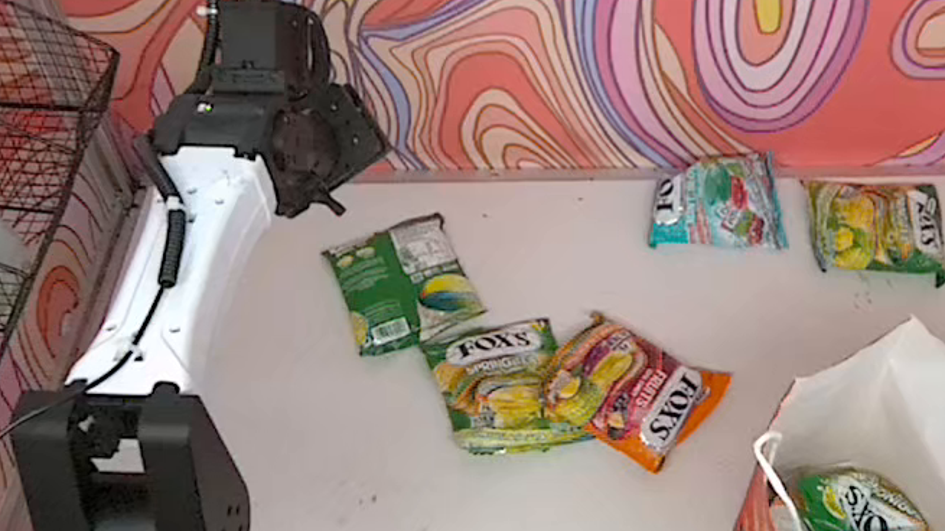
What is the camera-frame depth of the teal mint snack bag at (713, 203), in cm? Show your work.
Edge pixels: (645, 203), (781, 203)
True size ≈ 15.6 cm
Apparent size = 781 − 645 = 136 px
Focal length ≈ 1060 px
Depth = focal length × true size ÷ apparent size = 1060 × 15.6 ÷ 136 = 121.6 cm
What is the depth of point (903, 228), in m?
1.143
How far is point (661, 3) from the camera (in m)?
1.115
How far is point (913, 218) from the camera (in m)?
1.156
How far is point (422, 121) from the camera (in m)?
1.222
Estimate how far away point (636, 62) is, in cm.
117.5
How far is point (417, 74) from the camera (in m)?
1.176
